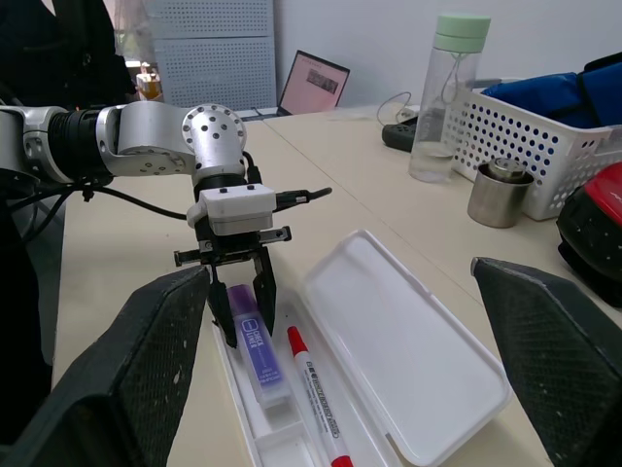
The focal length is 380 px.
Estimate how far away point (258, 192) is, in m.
0.26
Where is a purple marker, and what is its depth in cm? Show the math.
Pixel: (270, 388)
Endpoints: (240, 350), (271, 339)
Apparent span = √((271 − 240)² + (350 − 339)²) = 33 px
Real span ≈ 2.5 cm
Depth = focal length × real span ÷ apparent span = 380 × 2.5 ÷ 33 = 28.8 cm
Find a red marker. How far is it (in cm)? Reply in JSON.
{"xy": [327, 423], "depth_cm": 26.7}
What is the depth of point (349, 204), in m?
0.54
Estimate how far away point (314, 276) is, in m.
0.37
